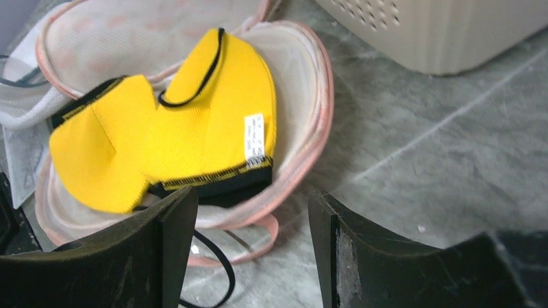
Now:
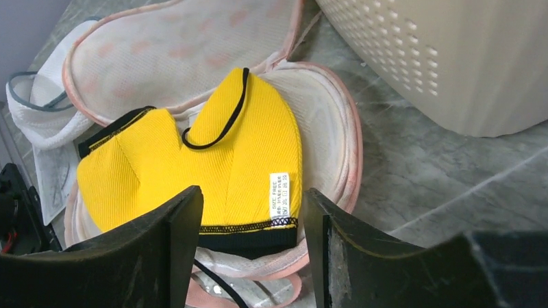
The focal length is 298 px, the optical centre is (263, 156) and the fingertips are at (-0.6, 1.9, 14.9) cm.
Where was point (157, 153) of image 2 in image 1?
[133, 117]
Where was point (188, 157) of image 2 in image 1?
[164, 117]
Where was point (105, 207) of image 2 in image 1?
[79, 175]
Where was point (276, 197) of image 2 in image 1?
[251, 138]
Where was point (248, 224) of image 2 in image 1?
[224, 169]
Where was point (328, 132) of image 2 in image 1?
[301, 78]
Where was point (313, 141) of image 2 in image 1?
[287, 89]
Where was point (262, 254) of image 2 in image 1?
[238, 200]
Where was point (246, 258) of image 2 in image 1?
[223, 207]
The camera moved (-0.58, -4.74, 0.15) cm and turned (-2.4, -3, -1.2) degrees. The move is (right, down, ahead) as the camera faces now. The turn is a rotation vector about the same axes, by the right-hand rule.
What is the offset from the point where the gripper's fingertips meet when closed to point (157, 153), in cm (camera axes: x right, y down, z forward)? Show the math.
In image 1: (133, 117)
Lens distortion: small
Without the rotation = (133, 117) rotated by (2.4, 3, 1.2) degrees = (151, 103)
Parallax in y = 103 − 153 = -50 px
Pixels from centre = 103 − 156 = -53 px
Depth = (focal length × move down − pixels from centre × move ahead) / parallax = (298 × (-4.74) − (-53) × 0.15) / (-50) = (-1412.52 − (-7.95)) / (-50) = -1404.57 / (-50) = 28.1 cm
Right of the camera = (x − centre x) × depth / focal length = (157 − 263) × 28.1 / 298 = -10.0 cm
Down from the camera = (y − centre y) × depth / focal length = (153 − 156) × 28.1 / 298 = -0.3 cm
Offset = (right, down, depth) − fingertips = (-10.0, -0.3, 28.1) − (-0.6, 1.9, 14.9) = (-9.4, -2.2, 13.2) cm
Would closing now pinch that exact spot? no
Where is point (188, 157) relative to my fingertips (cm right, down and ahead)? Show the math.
In image 1: (164, 117)
Lens distortion: small
Without the rotation = (164, 117) rotated by (2.4, 3, 1.2) degrees = (181, 103)
Parallax in y = 103 − 157 = -54 px
Pixels from centre = 103 − 156 = -53 px
Depth = (focal length × move down − pixels from centre × move ahead) / parallax = (298 × (-4.74) − (-53) × 0.15) / (-54) = (-1412.52 − (-7.95)) / (-54) = -1404.57 / (-54) = 26.0 cm
Right of the camera = (x − centre x) × depth / focal length = (188 − 263) × 26.0 / 298 = -6.5 cm
Down from the camera = (y − centre y) × depth / focal length = (157 − 156) × 26.0 / 298 = 0.1 cm
Offset = (right, down, depth) − fingertips = (-6.5, 0.1, 26.0) − (-0.6, 1.9, 14.9) = (-5.9, -1.8, 11.1) cm
Would closing now pinch that exact spot? no
